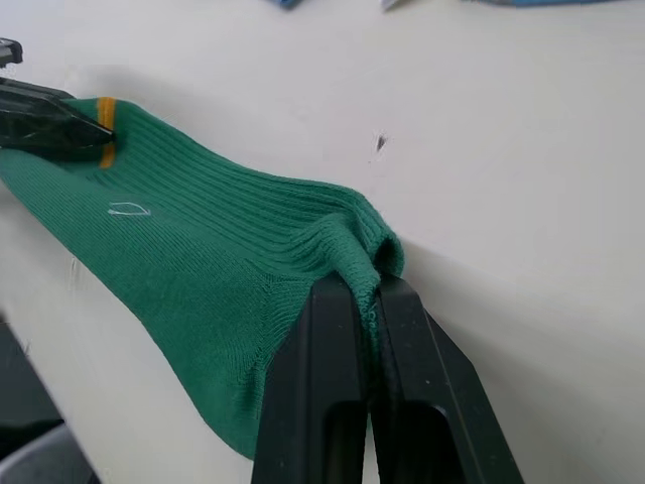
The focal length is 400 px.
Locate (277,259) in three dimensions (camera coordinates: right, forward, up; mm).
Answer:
(-14, 122, -6)

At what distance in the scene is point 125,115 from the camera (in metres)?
0.187

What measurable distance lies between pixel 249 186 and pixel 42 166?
11.0 centimetres

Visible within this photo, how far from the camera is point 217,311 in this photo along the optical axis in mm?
117

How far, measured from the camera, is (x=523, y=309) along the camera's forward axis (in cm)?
11.9

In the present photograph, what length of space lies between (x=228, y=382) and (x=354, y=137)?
109mm

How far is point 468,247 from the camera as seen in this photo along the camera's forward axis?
0.130m

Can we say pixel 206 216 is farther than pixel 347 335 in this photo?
Yes

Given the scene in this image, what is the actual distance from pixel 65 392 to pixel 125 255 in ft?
0.224

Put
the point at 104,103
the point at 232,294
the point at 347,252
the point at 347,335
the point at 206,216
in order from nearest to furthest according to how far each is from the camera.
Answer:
the point at 347,335
the point at 347,252
the point at 232,294
the point at 206,216
the point at 104,103

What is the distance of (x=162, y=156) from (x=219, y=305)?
0.093 m

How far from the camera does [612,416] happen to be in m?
0.102

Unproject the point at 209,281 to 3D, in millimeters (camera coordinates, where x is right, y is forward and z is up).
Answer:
(-35, 122, -13)

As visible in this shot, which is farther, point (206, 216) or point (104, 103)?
point (104, 103)

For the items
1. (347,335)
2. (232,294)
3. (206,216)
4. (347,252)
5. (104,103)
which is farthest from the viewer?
(104,103)

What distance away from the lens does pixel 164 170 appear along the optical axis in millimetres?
176

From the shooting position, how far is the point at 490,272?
126 millimetres

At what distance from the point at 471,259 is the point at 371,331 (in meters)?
0.069

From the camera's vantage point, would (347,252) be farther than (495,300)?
No

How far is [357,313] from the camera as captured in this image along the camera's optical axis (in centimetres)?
7.1

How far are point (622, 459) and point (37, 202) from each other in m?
0.226

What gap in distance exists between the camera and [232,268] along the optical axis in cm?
12.2

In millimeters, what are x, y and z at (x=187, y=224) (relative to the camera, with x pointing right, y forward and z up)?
(-51, 150, 6)
